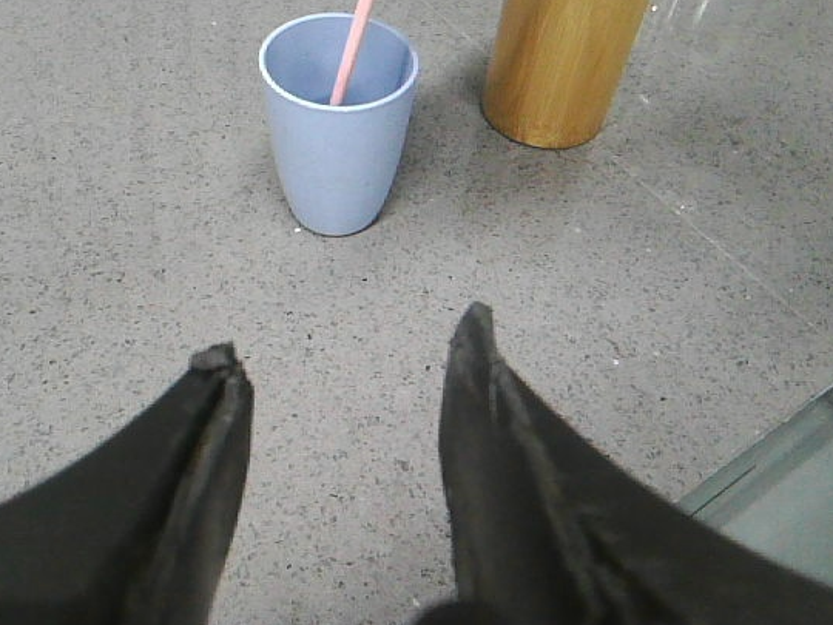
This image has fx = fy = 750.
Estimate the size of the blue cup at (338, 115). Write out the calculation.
Physical size ≈ 12.0 cm
Opposite edges: (338, 14), (338, 235)
Size in pixels = 235 − 14 = 221 px
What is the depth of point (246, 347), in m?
0.383
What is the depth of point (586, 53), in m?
0.438
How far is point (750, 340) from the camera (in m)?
0.399
